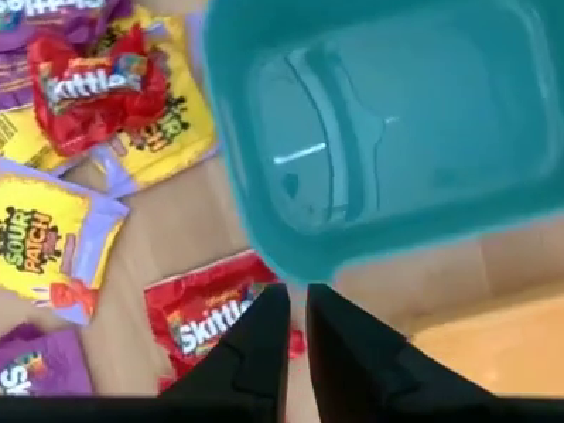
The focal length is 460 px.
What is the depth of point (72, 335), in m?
0.27
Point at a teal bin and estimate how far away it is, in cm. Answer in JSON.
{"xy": [443, 105], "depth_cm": 26.4}
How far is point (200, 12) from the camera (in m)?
0.27
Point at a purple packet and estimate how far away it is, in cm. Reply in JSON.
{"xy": [37, 367], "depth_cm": 26.6}
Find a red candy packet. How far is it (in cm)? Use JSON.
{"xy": [101, 95], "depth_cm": 23.5}
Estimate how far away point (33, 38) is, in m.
0.24
